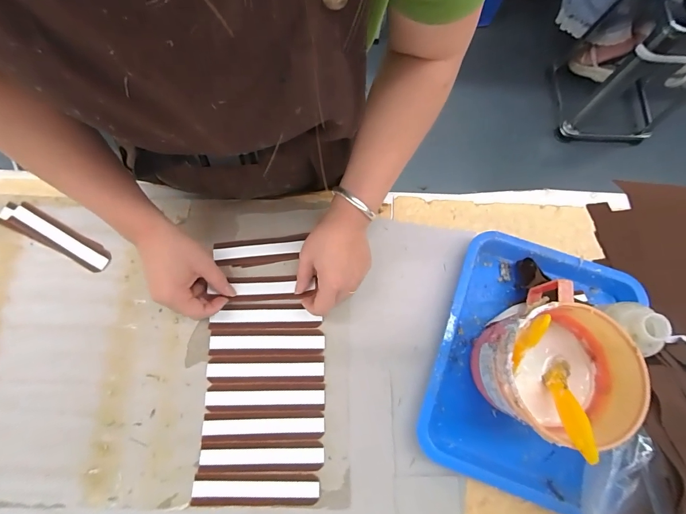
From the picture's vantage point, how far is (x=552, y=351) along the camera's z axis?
0.375m

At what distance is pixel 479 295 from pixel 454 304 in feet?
0.176

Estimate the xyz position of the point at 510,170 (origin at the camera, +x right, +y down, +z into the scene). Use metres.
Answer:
(0.758, -0.392, 1.565)

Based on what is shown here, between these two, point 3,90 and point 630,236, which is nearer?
point 3,90

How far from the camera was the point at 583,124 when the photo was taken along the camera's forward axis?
4.119 feet

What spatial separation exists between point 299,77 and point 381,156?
0.153 meters

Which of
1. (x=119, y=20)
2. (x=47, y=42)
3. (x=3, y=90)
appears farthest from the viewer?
(x=3, y=90)

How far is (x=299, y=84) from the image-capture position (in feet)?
0.714

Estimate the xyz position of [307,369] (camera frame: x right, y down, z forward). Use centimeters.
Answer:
(-4.4, 13.9, 42.4)

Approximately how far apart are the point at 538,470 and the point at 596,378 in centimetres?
12.8

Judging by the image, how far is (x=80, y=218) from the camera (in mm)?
457

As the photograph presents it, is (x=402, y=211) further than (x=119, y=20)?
Yes

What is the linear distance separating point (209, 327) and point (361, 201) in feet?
0.806

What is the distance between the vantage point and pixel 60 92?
8.29 inches

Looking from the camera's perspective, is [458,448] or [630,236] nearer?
[458,448]

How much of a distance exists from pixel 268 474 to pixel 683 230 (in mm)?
1085

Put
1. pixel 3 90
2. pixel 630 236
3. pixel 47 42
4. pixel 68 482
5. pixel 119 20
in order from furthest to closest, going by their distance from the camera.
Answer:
pixel 630 236 > pixel 68 482 > pixel 3 90 > pixel 47 42 > pixel 119 20

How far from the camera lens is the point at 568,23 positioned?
50.98 inches

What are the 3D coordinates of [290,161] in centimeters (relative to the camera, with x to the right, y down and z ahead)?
(-5.9, -10.7, 38.6)

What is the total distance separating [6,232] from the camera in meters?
0.450

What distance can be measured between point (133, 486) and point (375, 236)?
1.330 ft

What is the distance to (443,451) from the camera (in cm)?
37.8

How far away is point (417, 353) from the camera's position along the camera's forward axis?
1.391 ft
